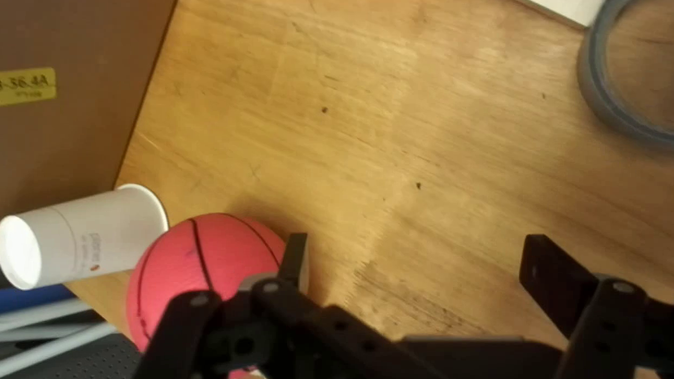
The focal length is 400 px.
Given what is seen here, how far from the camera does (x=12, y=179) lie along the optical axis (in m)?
0.322

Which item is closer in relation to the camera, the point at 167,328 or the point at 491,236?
the point at 167,328

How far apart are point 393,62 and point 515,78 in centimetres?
8.1

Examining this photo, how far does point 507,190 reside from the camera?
0.258 meters

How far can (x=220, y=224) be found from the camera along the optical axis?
276 millimetres

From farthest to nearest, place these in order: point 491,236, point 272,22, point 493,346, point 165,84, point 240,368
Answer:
point 165,84
point 272,22
point 491,236
point 240,368
point 493,346

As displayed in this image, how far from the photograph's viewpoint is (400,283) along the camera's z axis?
0.297m

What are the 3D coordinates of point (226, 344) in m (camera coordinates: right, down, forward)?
(-0.031, 0.043, 0.111)

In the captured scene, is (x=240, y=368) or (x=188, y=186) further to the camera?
(x=188, y=186)

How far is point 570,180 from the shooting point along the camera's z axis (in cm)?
24.2

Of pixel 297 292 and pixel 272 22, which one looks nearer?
pixel 297 292

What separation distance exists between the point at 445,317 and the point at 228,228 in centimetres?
16.5

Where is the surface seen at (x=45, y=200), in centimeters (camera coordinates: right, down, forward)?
(-26.0, 1.0, 36.0)

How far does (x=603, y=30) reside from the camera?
201 millimetres

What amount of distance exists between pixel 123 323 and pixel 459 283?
0.369 m

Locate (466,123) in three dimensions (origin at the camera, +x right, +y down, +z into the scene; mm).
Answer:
(86, -44, 264)

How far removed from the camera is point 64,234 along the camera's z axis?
1.060 feet

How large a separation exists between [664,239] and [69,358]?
3.883 ft

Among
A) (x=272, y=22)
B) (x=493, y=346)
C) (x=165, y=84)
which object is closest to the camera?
(x=493, y=346)

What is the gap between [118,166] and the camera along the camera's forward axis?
413 millimetres

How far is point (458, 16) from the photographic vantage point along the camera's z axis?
10.19 inches

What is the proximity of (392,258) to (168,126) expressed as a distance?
0.795 feet
